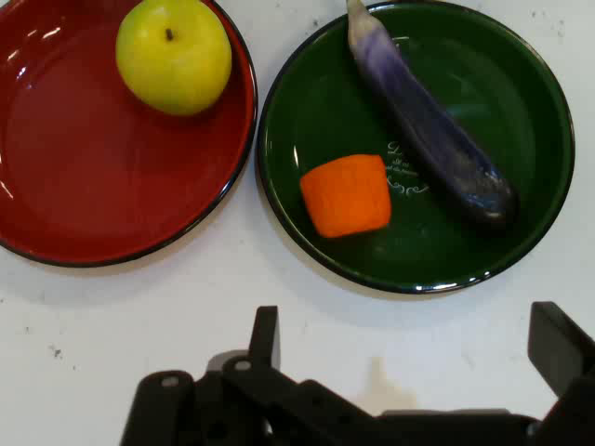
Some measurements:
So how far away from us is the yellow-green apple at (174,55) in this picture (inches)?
15.6 inches
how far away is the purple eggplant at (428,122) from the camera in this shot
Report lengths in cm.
40.5 centimeters
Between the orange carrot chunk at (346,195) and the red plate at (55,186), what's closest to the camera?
the orange carrot chunk
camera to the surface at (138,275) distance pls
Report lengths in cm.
43.4 centimeters
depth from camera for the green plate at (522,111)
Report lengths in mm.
435 millimeters
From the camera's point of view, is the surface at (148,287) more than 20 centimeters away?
yep
